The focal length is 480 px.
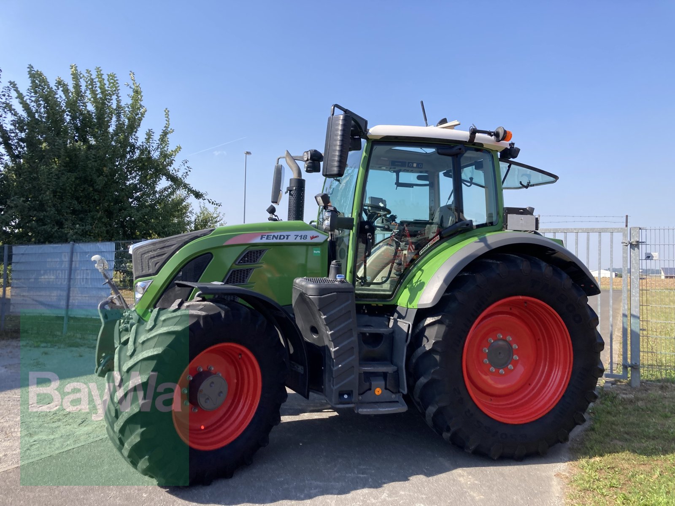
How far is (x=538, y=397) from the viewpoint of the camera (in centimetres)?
379

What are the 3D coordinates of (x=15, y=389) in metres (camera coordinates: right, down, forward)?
(-3.54, 1.50, 5.28)

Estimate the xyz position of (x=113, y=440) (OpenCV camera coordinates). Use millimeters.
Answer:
(-1337, 1118, 2869)

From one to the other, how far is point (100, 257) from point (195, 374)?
4.55 feet

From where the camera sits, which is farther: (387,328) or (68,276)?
(68,276)

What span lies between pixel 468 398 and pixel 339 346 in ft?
3.40

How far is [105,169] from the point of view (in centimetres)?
1159

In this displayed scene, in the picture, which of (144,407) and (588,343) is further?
(588,343)

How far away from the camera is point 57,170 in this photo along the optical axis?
10.8m

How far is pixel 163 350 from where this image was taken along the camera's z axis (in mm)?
2867

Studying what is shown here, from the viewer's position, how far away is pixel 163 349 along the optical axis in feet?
9.41

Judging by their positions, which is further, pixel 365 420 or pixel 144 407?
pixel 365 420

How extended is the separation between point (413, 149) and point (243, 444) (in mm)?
2618

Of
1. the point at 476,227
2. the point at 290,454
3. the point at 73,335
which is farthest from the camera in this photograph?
the point at 73,335

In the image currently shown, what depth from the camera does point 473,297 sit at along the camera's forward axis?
352 cm

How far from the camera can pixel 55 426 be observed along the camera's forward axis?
4078 millimetres

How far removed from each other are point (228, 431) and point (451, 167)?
2.73 m

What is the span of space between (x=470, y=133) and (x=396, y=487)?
2.75 metres

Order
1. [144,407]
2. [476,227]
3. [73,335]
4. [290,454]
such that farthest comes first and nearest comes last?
[73,335], [476,227], [290,454], [144,407]

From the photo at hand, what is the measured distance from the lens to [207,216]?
92.5 ft

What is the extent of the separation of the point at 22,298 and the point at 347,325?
329 inches

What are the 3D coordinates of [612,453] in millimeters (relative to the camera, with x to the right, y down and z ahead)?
(2030, 1482, 3541)

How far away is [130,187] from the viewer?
39.5ft
